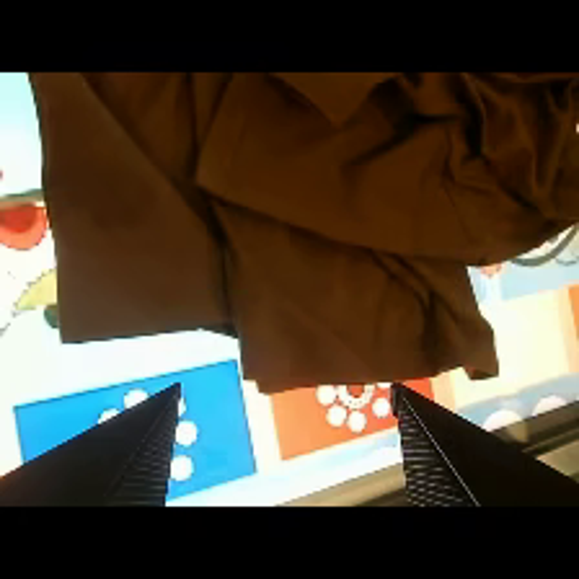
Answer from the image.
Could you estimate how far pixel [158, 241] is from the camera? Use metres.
0.358
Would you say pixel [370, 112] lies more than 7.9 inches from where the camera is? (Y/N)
Y
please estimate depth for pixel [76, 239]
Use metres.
0.347
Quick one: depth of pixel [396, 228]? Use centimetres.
41.8
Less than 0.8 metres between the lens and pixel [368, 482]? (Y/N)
Y
